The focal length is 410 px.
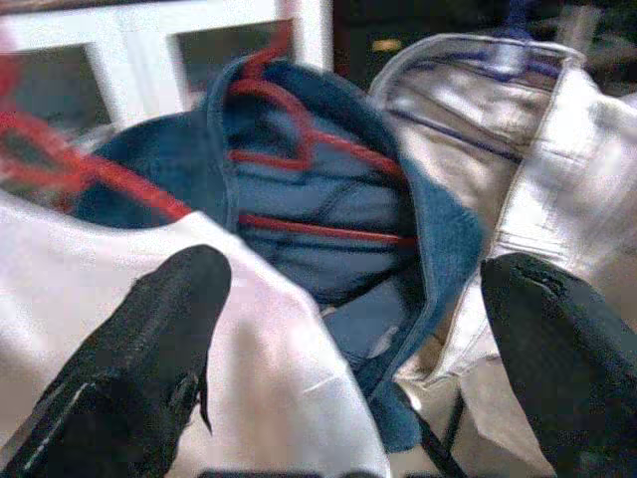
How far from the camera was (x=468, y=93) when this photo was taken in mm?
368

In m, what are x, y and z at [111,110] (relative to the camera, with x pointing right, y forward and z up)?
(-0.363, 0.697, 0.222)

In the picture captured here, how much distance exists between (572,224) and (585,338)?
276mm

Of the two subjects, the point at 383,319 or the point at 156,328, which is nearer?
the point at 156,328

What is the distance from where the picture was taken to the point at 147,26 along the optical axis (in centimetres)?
65.3

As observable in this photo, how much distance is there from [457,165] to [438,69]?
9.6 cm

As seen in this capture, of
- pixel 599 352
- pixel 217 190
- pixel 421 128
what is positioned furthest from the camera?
pixel 421 128

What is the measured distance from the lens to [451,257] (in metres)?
0.277

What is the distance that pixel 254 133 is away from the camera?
0.286m

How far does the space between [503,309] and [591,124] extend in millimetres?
262

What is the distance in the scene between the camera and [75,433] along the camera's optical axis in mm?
55

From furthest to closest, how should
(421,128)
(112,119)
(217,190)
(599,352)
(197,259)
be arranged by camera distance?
1. (112,119)
2. (421,128)
3. (217,190)
4. (197,259)
5. (599,352)

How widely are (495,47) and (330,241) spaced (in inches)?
8.79

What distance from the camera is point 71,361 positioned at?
0.062 m

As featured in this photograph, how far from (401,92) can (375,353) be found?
27.3cm

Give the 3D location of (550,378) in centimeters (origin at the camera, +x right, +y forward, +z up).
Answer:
(4.2, 7.4, -2.6)

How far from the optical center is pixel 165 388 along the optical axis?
6.9 centimetres

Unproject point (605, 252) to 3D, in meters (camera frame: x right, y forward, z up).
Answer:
(0.218, 0.308, -0.011)

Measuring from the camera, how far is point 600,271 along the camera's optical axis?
31.8 cm

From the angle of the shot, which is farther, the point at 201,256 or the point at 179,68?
the point at 179,68

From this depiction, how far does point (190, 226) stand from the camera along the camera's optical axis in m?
0.190

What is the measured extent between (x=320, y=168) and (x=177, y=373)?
0.229 meters
